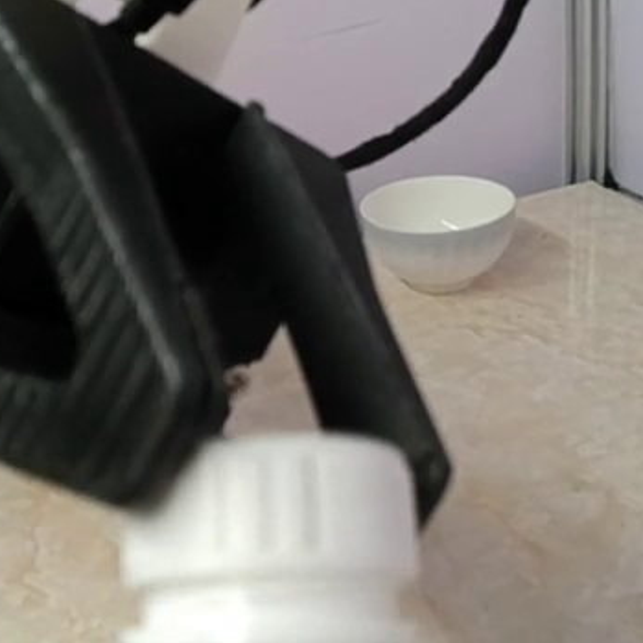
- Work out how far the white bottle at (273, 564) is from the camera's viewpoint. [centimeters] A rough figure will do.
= 8
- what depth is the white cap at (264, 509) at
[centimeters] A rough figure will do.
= 8
